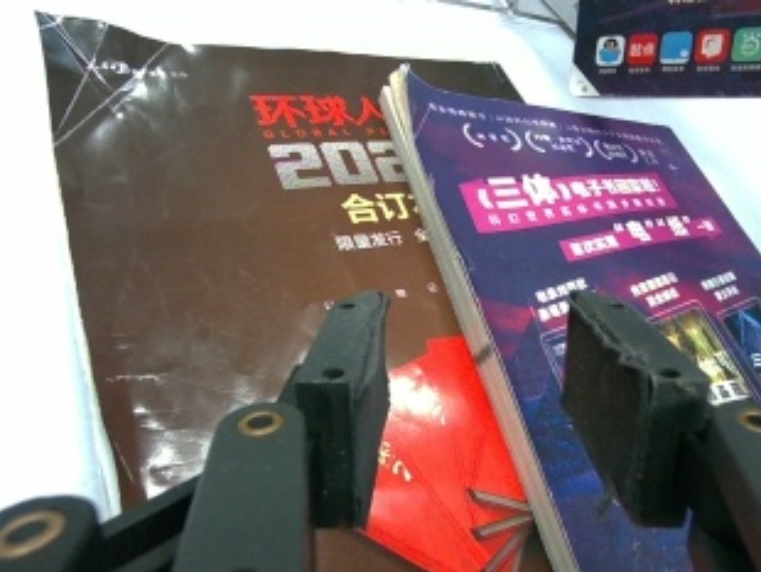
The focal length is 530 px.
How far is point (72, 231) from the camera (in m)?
0.152
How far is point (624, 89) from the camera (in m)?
0.268
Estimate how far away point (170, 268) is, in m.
0.158
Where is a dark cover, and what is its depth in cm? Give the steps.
Position in the image: (236, 200)
Endpoints: (88, 343), (429, 261)
Size in pixels = √((429 - 88)² + (343 - 261)²) = 351 px
Real size ≈ 10.8 cm
Depth = focal length × real size / size in pixels = 530 × 10.8 / 351 = 16.3 cm
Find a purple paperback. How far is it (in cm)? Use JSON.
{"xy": [578, 204], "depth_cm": 23.3}
